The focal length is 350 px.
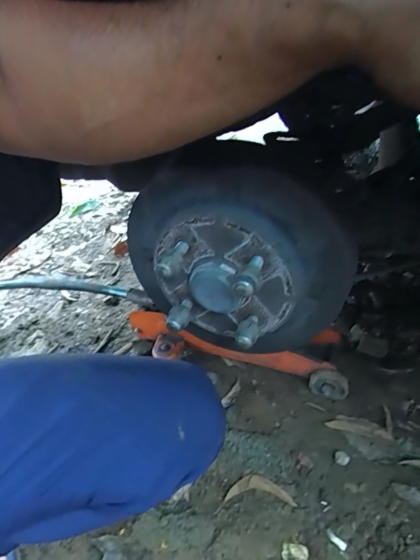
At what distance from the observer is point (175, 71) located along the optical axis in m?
0.175

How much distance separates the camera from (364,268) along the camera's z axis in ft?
2.932

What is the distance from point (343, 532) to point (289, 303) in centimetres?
35.6

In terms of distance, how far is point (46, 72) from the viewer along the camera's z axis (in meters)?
0.203

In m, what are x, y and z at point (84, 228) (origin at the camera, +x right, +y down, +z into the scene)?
(-0.604, -0.246, 1.669)

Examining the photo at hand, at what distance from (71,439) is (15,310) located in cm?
97.6

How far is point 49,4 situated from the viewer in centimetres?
20.2

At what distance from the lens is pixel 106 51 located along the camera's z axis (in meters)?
0.192

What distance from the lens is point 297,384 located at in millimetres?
668

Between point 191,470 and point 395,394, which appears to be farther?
point 395,394

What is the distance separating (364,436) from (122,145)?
1.861 feet

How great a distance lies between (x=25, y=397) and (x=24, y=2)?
30.1 cm

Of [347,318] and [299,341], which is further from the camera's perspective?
[347,318]

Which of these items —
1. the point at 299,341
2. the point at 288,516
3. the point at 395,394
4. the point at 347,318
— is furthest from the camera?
the point at 347,318

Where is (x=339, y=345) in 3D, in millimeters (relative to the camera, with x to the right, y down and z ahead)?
(256, 129, 681)

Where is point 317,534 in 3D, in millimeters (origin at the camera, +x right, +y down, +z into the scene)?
(140, 332, 451)

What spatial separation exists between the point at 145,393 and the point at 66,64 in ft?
0.877

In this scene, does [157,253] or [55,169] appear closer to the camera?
[157,253]

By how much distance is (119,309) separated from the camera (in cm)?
102.1

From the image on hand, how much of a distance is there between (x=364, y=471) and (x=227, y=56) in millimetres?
573

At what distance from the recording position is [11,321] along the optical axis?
106.6 centimetres

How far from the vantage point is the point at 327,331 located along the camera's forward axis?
0.686 metres

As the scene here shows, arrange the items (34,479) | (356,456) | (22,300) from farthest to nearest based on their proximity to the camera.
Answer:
(22,300) → (356,456) → (34,479)
